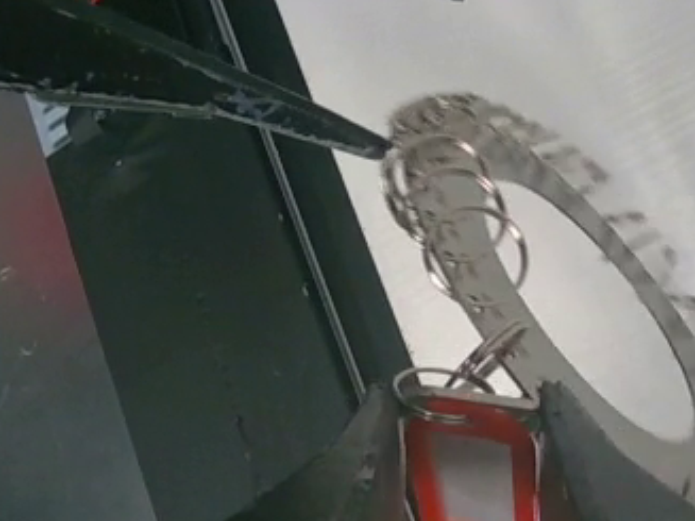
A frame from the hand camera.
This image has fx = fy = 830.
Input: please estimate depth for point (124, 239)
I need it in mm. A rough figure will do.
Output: 465 millimeters
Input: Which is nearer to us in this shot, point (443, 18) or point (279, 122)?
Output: point (279, 122)
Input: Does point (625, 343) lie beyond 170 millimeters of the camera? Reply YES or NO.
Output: YES
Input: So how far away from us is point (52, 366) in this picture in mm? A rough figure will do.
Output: 487 millimeters
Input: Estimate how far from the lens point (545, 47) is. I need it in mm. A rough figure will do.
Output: 363 millimeters
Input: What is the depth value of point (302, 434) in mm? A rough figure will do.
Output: 405 millimeters
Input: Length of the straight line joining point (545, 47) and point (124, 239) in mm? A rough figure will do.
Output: 243 millimeters
